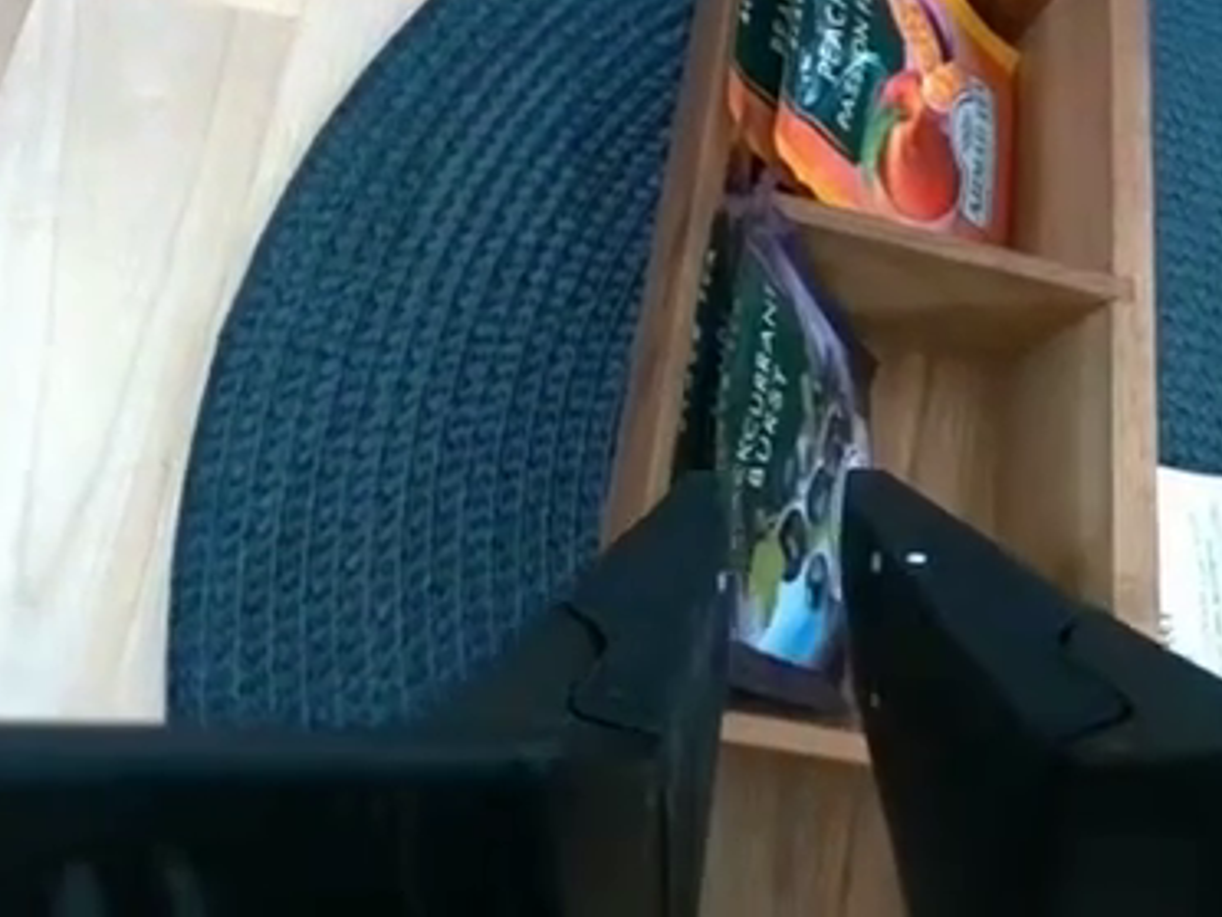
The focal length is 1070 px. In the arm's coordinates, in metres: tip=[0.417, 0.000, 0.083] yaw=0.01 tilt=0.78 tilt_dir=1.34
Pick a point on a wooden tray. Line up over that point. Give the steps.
Wooden tray: at (1095, 228)
Going straight down, the gripper lands at: (637, 634)
Error right in the picture ~ 0.074 m
Error up in the picture ~ 0.067 m
Picture right, in the arm's axes = (cos(yaw), sin(yaw)) = (cos(0.01), sin(0.01)) = (1.000, 0.010)
Picture up, in the arm's axes = (-sin(yaw), cos(yaw)) = (-0.010, 1.000)
Move = error right * picture right + error up * picture up = 0.074 * (1.000, 0.010) + 0.067 * (-0.010, 1.000) = (0.073, 0.068) m
Goal = tip + move = (0.417, 0.000) + (0.073, 0.068) = (0.490, 0.068) m
Distance to move = sqrt(0.073**2 + 0.068**2) = 0.100 m
Lined up before the move (within 0.02 m)? 0.100 >= 0.02, so no
